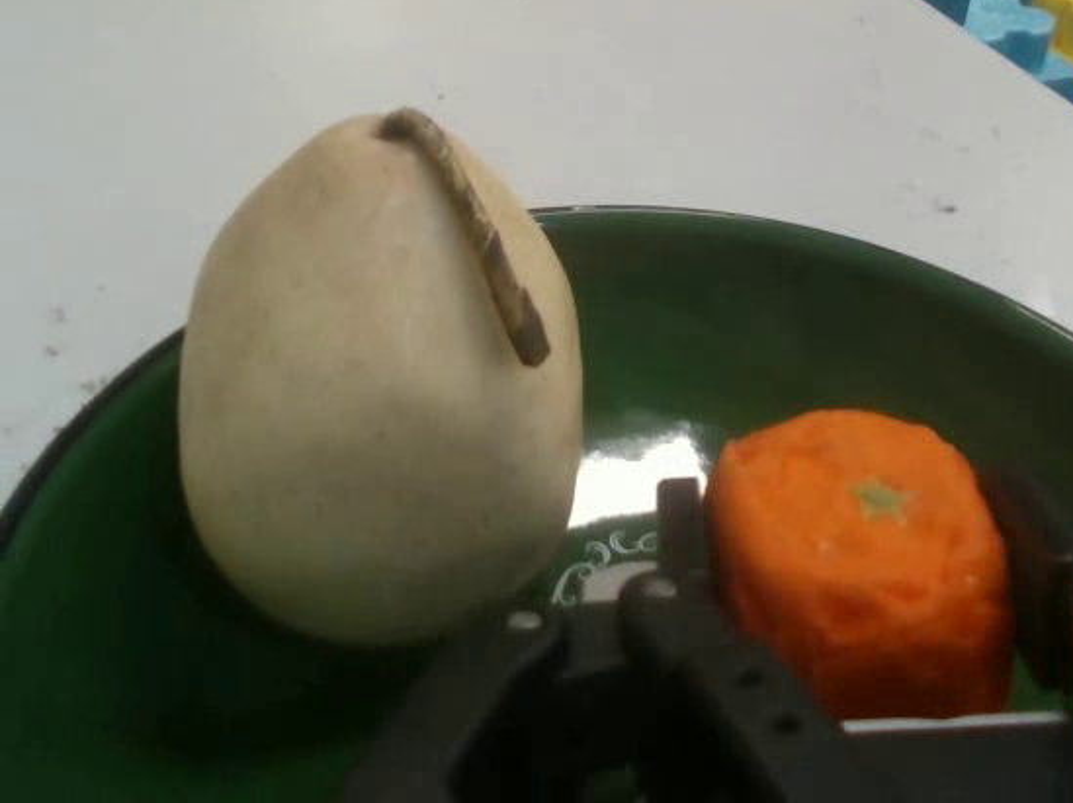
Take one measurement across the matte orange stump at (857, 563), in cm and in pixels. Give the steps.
True size ≈ 4.1 cm
Edges: (721, 573), (1006, 554)
Size in the image = √((1006 − 721)² + (573 − 554)²) = 286 px
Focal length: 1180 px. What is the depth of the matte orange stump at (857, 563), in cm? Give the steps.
Distance from the camera = focal length × true size / size in the image = 1180 × 4.1 / 286 = 16.9 cm
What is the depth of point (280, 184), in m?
0.183
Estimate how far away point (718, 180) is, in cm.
36.4
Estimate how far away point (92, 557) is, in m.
0.197
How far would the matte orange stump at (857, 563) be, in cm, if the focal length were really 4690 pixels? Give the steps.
Distance from the camera = focal length × true size / size in the image = 4690 × 4.1 / 286 = 67.2 cm
